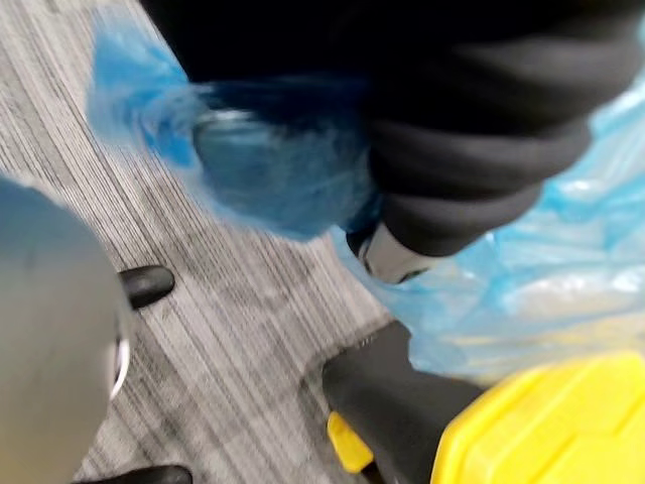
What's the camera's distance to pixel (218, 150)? ~7.7 centimetres
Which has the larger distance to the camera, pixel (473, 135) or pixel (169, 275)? pixel (169, 275)
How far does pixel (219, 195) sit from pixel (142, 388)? ~55.7 centimetres
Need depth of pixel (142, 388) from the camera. ~50.2 centimetres
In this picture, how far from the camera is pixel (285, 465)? ~57.6 centimetres
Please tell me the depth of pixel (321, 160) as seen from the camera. ~8.0 centimetres
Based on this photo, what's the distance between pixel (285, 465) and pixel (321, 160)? ~66.4 centimetres
